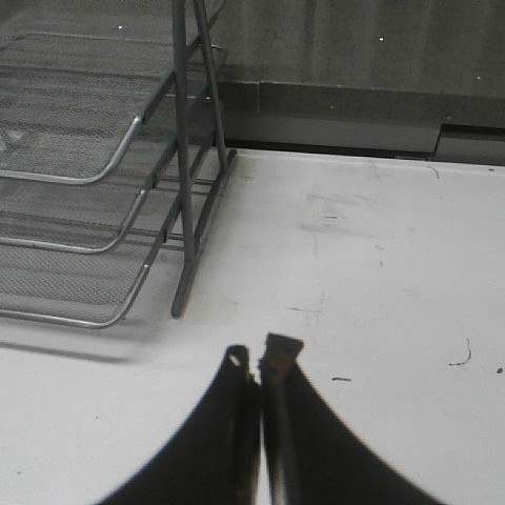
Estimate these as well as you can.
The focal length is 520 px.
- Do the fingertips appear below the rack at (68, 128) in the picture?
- Yes.
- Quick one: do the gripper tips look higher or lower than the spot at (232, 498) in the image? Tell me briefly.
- The gripper tips are higher in the image.
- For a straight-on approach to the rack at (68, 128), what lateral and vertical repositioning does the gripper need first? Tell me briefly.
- About 0.148 m to the left and 0.009 m up.
